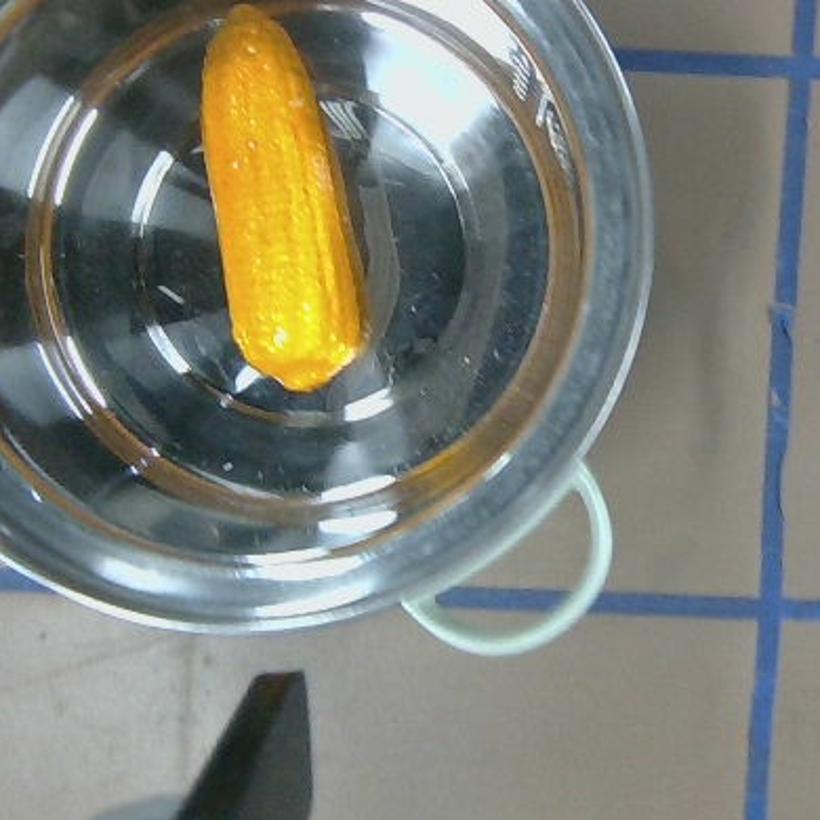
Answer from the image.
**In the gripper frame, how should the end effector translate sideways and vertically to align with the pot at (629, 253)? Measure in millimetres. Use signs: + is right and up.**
[+19, +71]

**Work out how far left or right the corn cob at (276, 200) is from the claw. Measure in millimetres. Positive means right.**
-97

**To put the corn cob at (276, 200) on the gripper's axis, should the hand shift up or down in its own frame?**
up

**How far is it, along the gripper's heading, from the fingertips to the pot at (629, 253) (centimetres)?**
14.0

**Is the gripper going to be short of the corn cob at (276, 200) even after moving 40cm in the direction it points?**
no

